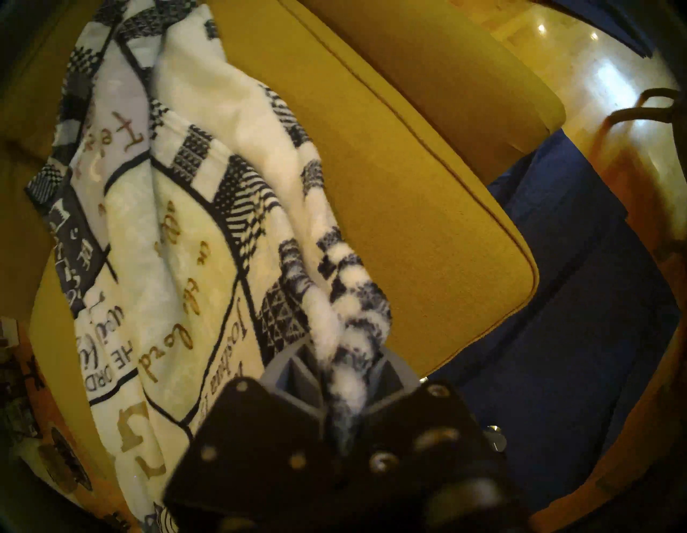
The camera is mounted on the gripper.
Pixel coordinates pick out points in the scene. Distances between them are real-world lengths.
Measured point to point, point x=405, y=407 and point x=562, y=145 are 114.6 centimeters apart.
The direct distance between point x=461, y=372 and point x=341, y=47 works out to 102.2 centimeters.
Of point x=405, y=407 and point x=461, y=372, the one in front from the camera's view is point x=405, y=407.
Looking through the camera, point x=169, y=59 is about 29.4 centimeters away.
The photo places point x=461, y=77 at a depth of 31.3 centimeters.
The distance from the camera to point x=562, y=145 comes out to 78.1 centimeters.
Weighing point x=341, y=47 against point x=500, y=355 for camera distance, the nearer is point x=341, y=47.
